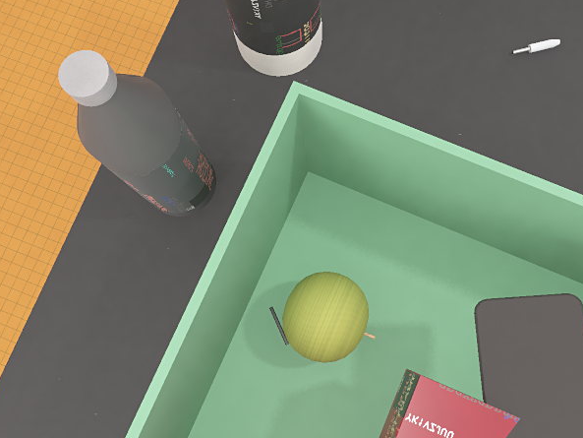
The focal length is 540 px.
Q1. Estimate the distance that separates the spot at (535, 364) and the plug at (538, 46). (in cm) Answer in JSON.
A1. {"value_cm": 34.4}

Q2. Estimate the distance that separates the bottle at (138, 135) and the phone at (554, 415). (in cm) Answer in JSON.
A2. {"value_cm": 32.9}

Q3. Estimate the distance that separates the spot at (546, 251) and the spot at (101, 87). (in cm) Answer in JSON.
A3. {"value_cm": 36.6}

